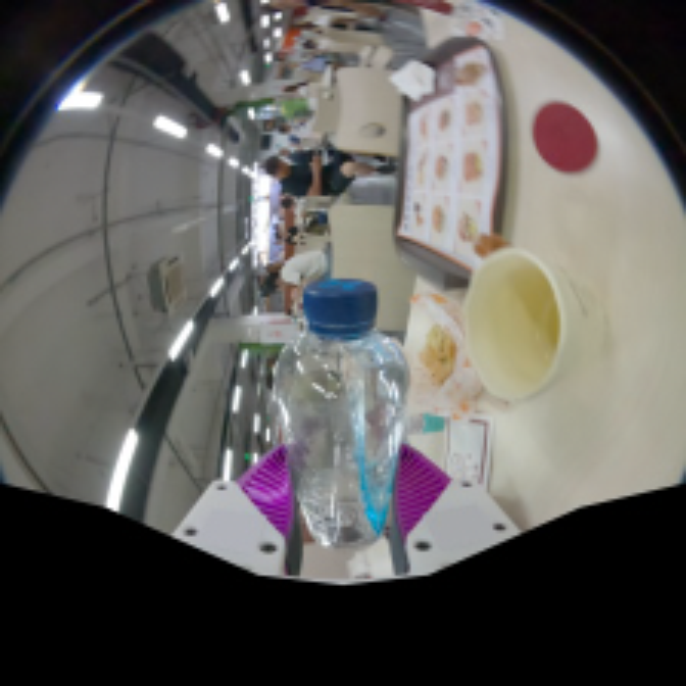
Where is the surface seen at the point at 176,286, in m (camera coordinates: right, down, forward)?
(-2.684, -0.878, 3.582)

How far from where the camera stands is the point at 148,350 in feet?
10.60

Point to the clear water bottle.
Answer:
(329,424)

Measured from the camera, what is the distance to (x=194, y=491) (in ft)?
11.89

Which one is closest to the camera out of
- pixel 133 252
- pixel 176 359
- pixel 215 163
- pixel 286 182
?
pixel 286 182

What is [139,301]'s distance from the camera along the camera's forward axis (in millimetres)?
2999

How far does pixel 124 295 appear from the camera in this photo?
263.0 cm

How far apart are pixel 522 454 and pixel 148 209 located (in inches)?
184.66

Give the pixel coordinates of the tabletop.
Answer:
[610, 231]

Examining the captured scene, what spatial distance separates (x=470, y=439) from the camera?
31.4cm

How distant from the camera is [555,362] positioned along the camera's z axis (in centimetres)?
10.3

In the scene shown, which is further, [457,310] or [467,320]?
[457,310]

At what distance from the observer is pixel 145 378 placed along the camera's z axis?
10.193ft

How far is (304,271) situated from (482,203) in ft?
7.90

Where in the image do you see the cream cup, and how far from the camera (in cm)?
(516, 316), 17.4 cm

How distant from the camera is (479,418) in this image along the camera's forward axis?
11.86 inches

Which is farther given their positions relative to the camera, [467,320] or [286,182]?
[286,182]

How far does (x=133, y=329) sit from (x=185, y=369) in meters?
1.15

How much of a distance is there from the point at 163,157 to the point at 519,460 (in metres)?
5.24

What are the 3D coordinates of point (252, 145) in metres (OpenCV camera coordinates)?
(-2.505, -5.336, 5.465)
